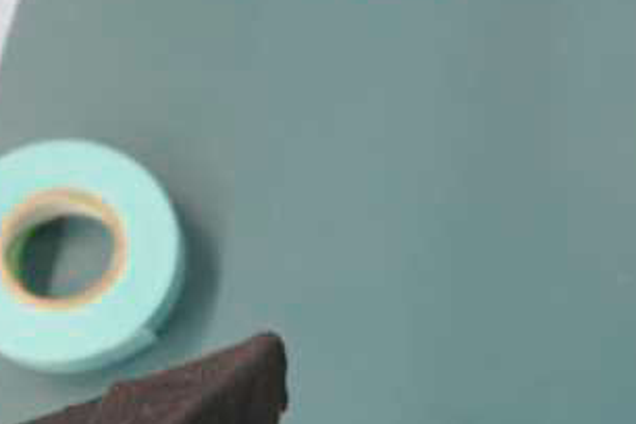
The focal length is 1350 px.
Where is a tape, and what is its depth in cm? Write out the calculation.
Location: (36, 183)
Endpoints: (62, 142), (62, 371)
Apparent span = 371 - 142 = 229 px
True span ≈ 5.5 cm
Distance = focal length × true span / apparent span = 1350 × 5.5 / 229 = 32.4 cm
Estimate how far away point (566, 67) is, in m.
0.346
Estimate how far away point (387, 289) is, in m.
0.327
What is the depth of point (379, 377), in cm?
32.1
